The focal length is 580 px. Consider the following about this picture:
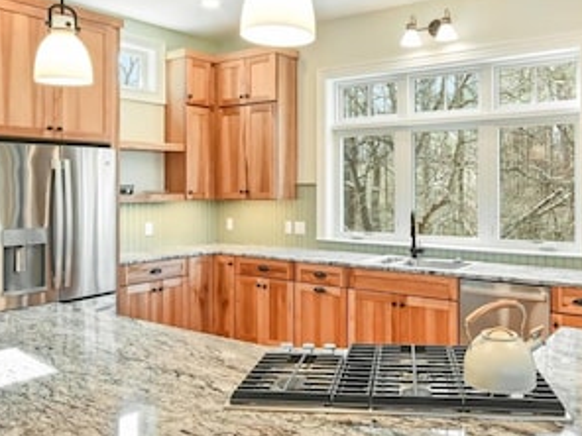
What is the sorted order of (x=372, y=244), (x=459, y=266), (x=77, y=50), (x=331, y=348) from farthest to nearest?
(x=372, y=244)
(x=459, y=266)
(x=77, y=50)
(x=331, y=348)

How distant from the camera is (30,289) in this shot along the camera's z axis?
3869 mm

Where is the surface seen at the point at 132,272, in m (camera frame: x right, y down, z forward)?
(-1.16, 0.39, 4.54)

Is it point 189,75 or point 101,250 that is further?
point 189,75

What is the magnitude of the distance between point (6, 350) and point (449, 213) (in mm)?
3239

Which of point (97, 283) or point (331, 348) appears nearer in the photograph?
point (331, 348)

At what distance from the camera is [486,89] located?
4.18 metres

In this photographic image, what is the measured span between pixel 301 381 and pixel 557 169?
3.02 meters

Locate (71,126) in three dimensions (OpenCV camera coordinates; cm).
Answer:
(-146, -63, 407)

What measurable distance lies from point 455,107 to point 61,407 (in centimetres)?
361

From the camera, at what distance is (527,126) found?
4.02m

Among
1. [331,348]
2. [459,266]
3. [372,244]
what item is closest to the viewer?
[331,348]

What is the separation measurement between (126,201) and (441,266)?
2573 millimetres

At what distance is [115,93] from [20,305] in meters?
1.57

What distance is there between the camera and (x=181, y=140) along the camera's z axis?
17.4ft

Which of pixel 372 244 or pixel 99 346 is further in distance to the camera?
pixel 372 244

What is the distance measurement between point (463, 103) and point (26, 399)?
3.62 metres

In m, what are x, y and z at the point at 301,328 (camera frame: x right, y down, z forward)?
(0.10, 0.83, 4.52)

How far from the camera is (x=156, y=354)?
79.7 inches

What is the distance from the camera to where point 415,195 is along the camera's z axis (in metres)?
4.63

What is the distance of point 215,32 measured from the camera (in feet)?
18.2

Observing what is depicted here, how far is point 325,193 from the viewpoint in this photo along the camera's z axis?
16.6 feet

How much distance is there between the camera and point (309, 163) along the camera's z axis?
16.9 ft
